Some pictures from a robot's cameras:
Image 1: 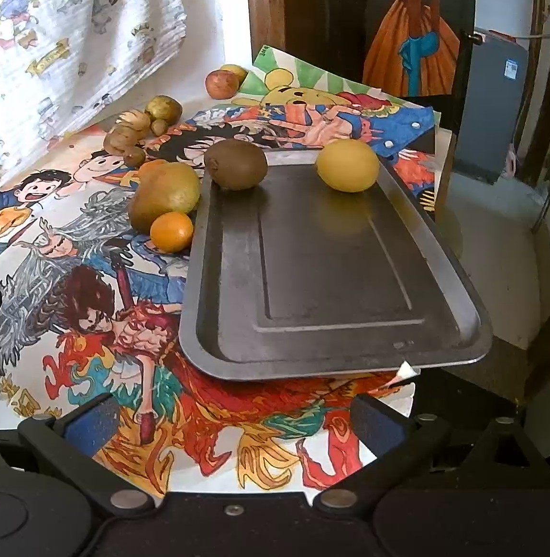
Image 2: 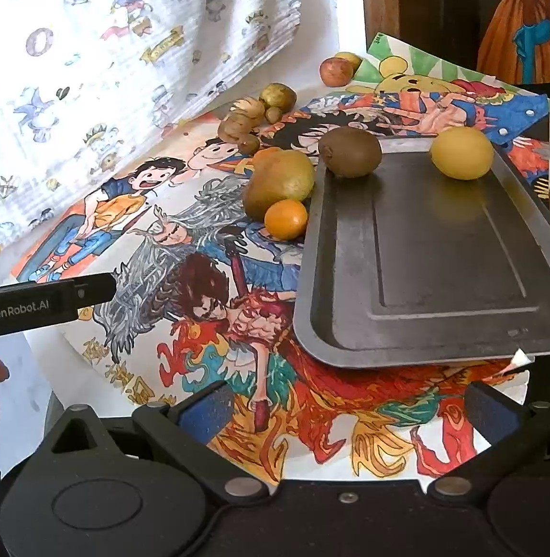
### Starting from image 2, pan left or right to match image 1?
right

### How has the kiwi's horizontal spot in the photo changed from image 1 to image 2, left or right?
right

